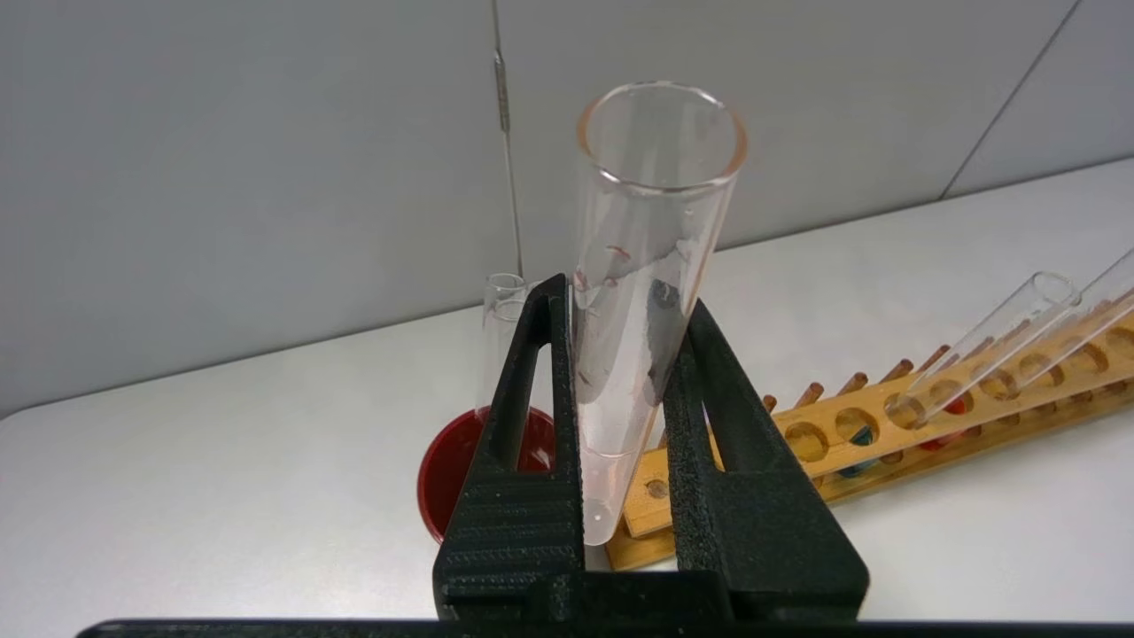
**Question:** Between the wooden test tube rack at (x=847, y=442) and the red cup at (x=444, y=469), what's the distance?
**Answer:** Straight line: 21 centimetres.

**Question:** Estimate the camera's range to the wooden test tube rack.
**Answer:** Around 29 centimetres.

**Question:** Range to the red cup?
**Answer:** 29 centimetres or so.

